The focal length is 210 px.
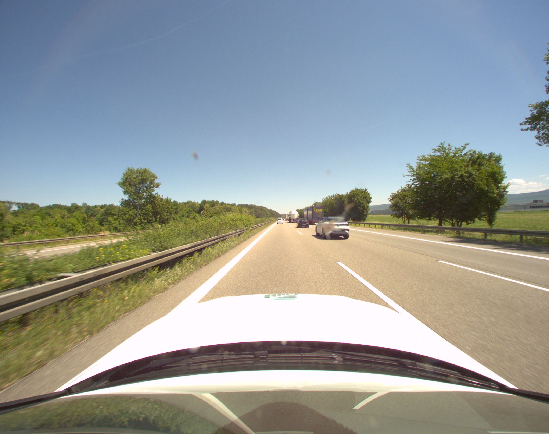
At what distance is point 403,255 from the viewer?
26.6 ft

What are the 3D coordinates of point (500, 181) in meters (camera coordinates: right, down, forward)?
(24.15, -3.67, 22.37)

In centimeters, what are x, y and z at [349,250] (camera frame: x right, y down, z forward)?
(320, 156, 928)

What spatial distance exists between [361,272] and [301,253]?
3.45m

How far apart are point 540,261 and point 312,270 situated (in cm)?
785

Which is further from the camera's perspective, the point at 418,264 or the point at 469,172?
the point at 469,172

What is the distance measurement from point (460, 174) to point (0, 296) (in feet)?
91.6

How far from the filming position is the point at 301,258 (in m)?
7.70

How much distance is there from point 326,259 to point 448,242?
922cm

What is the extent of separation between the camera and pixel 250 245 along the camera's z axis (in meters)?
11.5

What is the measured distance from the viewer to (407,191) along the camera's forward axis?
107 ft

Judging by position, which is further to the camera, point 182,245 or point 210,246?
point 210,246

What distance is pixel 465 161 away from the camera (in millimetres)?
21263

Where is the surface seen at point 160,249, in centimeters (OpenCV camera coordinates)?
(-323, 90, 561)

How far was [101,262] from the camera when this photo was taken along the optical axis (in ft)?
13.7

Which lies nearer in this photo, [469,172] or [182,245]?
[182,245]

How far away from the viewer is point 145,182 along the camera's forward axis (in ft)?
118

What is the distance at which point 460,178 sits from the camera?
20.0 meters

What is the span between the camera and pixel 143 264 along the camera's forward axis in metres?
4.66

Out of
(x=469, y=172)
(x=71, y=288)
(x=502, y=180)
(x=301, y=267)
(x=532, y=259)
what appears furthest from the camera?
(x=469, y=172)

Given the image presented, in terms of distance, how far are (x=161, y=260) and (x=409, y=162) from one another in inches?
1177

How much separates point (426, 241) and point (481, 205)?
1195 cm

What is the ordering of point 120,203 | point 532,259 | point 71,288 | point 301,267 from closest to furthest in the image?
point 71,288
point 301,267
point 532,259
point 120,203
